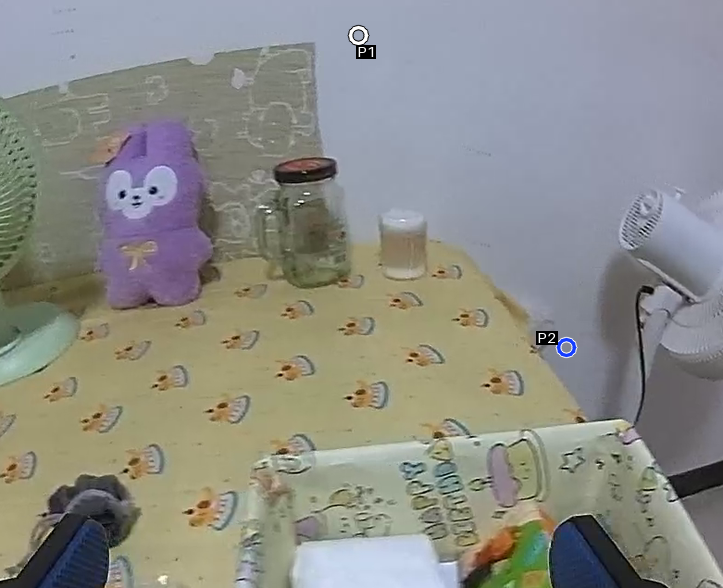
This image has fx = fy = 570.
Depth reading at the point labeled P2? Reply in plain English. Around 35.9 in.
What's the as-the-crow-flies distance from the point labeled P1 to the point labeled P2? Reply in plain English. Best guess: 23.2 in.
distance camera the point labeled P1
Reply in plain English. 26.1 in.
